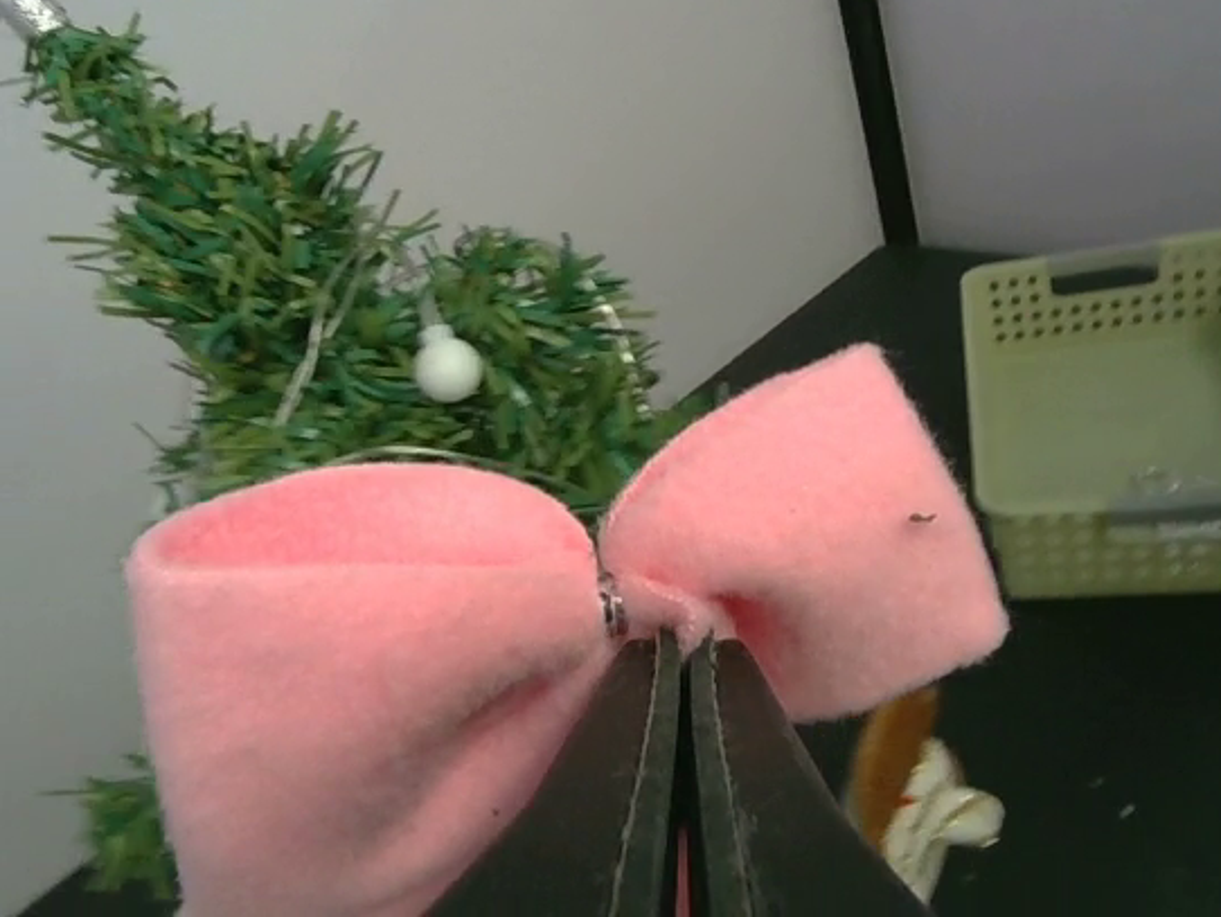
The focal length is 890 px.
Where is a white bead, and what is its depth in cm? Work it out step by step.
Position in the image: (444, 366)
Edge pixels: (449, 330), (449, 402)
Apparent size = 402 - 330 = 72 px
Physical size ≈ 1.8 cm
Distance = focal length · physical size / apparent size = 890 · 1.8 / 72 = 22.2 cm
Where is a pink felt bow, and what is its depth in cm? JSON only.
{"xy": [375, 647], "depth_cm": 8.0}
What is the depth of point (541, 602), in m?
0.086
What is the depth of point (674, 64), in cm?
78.5
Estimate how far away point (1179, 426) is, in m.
0.603
